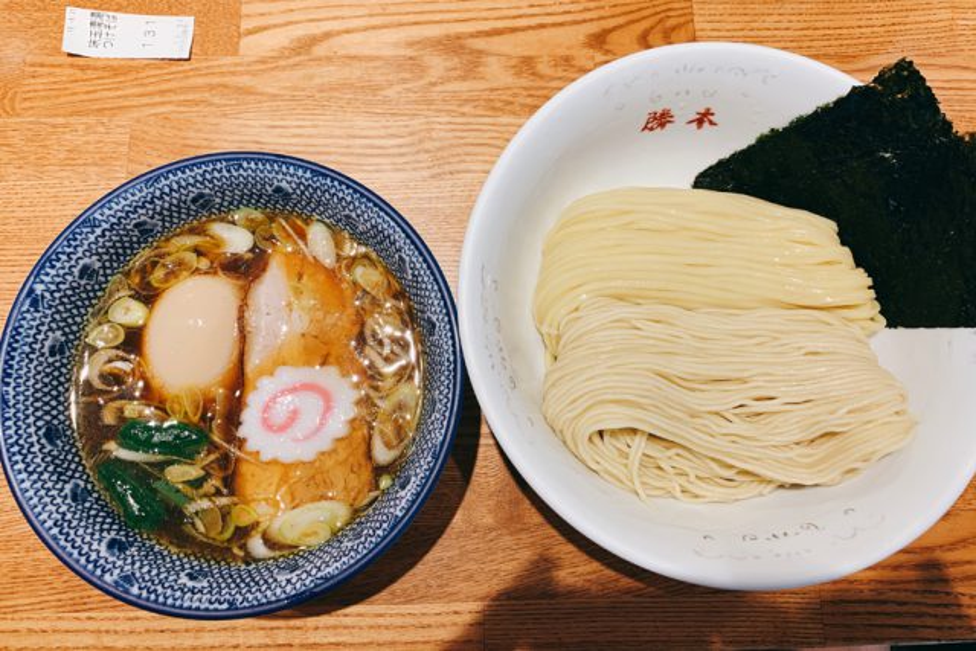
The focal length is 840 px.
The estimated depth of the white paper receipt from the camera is 0.389 meters.
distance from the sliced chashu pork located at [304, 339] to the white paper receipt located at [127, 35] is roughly 0.173 meters
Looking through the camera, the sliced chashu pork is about 0.345 meters away.
